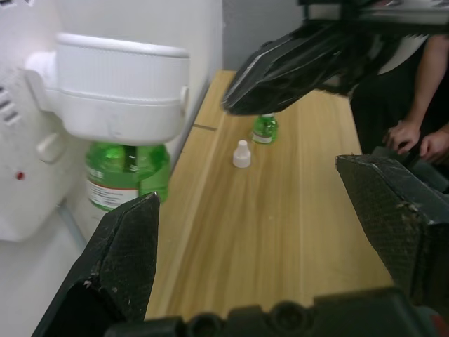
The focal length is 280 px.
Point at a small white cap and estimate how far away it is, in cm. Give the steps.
Location: (241, 154)
Endpoints: (241, 140), (241, 168)
Size in pixels = 168 - 140 = 28 px
True size ~ 4.2 cm
Depth = focal length * true size / size in pixels = 280 * 4.2 / 28 = 42.0 cm
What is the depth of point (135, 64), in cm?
11.0
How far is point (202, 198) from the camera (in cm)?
36.7
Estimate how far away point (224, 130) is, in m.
0.479
